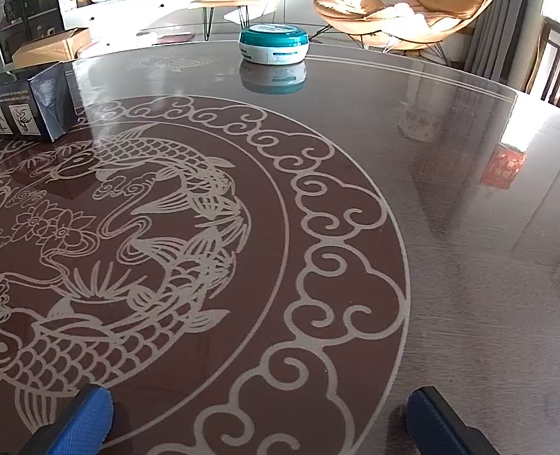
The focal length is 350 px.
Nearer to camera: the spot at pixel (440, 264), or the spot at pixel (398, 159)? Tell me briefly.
I'd say the spot at pixel (440, 264).

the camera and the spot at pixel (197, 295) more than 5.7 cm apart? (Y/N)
Y

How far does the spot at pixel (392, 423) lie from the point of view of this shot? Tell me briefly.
10 cm, roughly.

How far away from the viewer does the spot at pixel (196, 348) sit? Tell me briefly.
It's 11 cm away.

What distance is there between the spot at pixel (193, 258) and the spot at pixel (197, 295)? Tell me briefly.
Estimated: 2 cm.

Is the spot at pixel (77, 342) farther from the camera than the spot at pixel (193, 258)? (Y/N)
N

